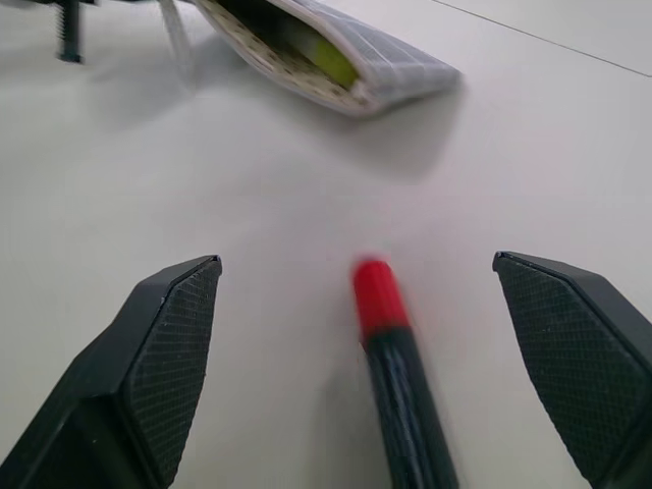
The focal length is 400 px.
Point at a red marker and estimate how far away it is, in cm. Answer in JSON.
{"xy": [418, 453], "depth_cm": 10.9}
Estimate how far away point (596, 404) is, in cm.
6.4
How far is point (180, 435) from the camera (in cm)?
7.1
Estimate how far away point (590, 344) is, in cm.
6.6
